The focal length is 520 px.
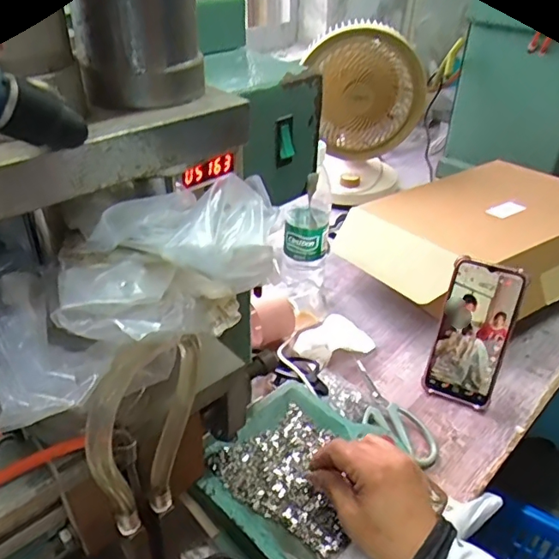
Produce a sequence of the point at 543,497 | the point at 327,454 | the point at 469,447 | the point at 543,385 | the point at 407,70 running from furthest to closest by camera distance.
the point at 543,497, the point at 407,70, the point at 543,385, the point at 469,447, the point at 327,454

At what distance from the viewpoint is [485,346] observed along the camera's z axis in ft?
1.987

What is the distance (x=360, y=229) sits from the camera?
2.912 ft

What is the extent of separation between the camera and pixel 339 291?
0.809 meters

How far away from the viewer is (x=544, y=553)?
0.900m

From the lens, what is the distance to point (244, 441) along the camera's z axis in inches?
19.23

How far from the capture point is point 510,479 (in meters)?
1.369

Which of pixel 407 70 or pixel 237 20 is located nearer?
pixel 237 20

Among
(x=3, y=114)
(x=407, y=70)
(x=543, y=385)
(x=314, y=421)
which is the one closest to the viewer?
(x=3, y=114)

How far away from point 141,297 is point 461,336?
54.0 centimetres

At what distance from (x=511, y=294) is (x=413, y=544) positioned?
0.325m

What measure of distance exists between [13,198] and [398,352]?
62.5 centimetres

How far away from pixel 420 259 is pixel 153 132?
2.301 ft

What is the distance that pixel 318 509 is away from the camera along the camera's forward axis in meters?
0.444

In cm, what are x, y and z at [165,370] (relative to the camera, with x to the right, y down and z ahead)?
(-4.2, 3.4, 19.2)

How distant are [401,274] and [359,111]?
335 mm

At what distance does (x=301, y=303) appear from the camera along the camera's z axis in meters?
0.781

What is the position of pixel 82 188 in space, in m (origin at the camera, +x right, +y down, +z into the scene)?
(-0.055, -0.025, 0.144)

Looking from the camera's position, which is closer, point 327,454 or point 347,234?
point 327,454

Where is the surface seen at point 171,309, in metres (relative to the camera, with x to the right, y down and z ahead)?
(-0.033, 0.009, 0.159)

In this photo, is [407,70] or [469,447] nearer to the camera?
[469,447]

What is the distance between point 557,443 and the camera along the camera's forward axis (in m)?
1.463

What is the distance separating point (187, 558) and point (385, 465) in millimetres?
173
